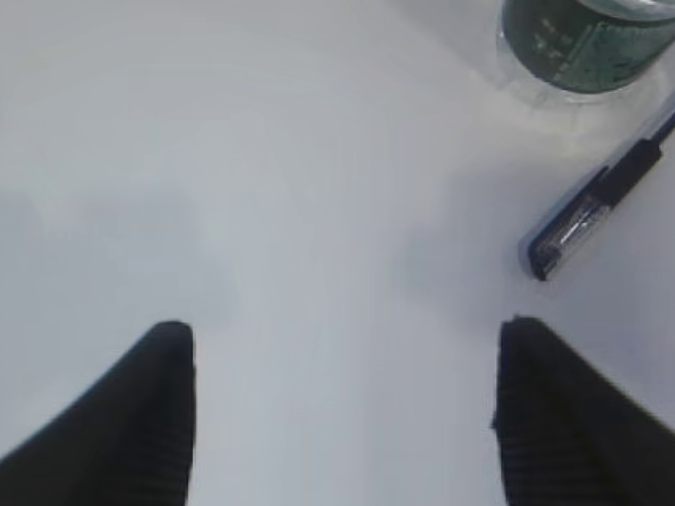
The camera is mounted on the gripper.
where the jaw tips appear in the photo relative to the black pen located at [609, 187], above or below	below
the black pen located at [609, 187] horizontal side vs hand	right
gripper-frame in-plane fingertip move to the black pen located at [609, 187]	right 101 mm and down 39 mm
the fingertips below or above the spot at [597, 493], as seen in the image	above
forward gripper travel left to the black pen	172 mm
